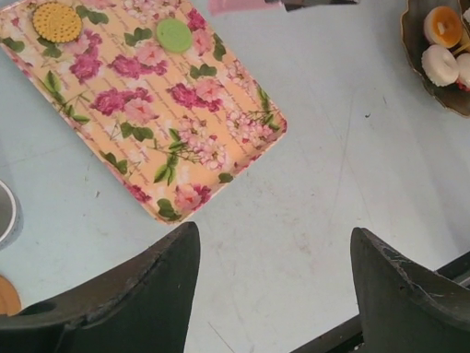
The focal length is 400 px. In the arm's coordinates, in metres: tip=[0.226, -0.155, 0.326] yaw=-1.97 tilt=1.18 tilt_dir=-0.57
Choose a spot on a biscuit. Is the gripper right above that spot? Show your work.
Biscuit: at (55, 18)
Going straight down, the gripper lands at: (163, 274)
Error right in the image ≈ -0.139 m
Error up in the image ≈ 0.277 m
Image right, in the arm's axes = (cos(yaw), sin(yaw)) = (cos(-1.97), sin(-1.97)) = (-0.389, -0.921)
Image up, in the arm's axes = (-sin(yaw), cos(yaw)) = (0.921, -0.389)
Move = error right · image right + error up · image up = -0.139 · (-0.389, -0.921) + 0.277 · (0.921, -0.389) = (0.309, 0.020) m
New position = tip + move = (0.226, -0.155) + (0.309, 0.020) = (0.535, -0.135) m
Distance to move = √(0.309² + 0.020²) = 0.310 m
Lined up (within 0.02 m)? 0.310 ≥ 0.02, so no
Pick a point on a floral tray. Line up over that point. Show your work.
Floral tray: at (172, 113)
Going straight down, the gripper lands at: (163, 274)
Error right in the image ≈ -0.003 m
Error up in the image ≈ 0.189 m
Image right, in the arm's axes = (cos(yaw), sin(yaw)) = (cos(-1.97), sin(-1.97)) = (-0.389, -0.921)
Image up, in the arm's axes = (-sin(yaw), cos(yaw)) = (0.921, -0.389)
Move = error right · image right + error up · image up = -0.003 · (-0.389, -0.921) + 0.189 · (0.921, -0.389) = (0.175, -0.071) m
New position = tip + move = (0.226, -0.155) + (0.175, -0.071) = (0.401, -0.226) m
Distance to move = √(0.175² + (-0.071)²) = 0.189 m
Lined up already (within 0.02 m)? 0.189 ≥ 0.02, so no
